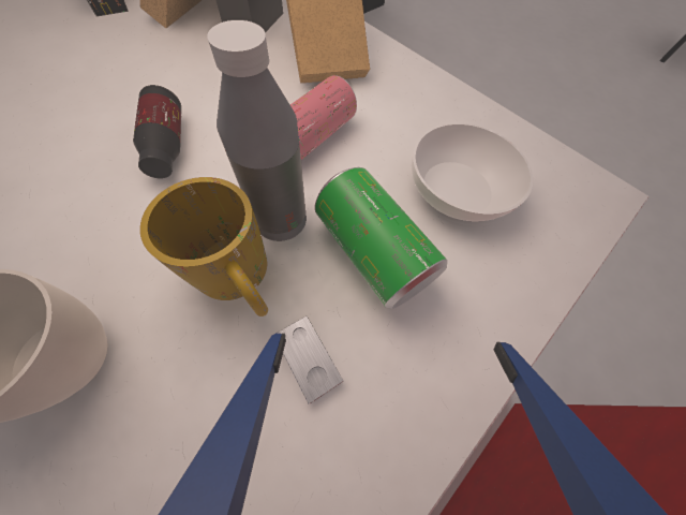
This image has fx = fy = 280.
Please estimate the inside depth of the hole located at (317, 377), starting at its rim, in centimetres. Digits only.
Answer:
0.5
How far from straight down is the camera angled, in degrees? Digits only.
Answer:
27
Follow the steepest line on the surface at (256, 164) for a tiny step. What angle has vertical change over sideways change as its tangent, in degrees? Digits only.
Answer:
90
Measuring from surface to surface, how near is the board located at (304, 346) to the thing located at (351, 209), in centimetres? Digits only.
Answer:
6.1
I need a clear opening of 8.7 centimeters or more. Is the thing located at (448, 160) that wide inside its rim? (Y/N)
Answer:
Y
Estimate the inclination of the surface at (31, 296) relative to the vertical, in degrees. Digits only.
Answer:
9
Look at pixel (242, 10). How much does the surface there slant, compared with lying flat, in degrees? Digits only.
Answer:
90
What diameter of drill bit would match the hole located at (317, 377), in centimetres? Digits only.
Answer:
1.6
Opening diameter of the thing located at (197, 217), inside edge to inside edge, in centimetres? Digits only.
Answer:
6.7
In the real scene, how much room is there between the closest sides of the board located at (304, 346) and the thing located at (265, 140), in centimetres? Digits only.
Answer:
8.5
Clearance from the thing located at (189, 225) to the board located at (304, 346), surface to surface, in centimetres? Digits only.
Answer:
2.2
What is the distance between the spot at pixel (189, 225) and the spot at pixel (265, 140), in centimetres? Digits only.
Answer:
11.5
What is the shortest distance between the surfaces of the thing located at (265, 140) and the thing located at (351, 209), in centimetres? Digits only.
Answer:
1.1
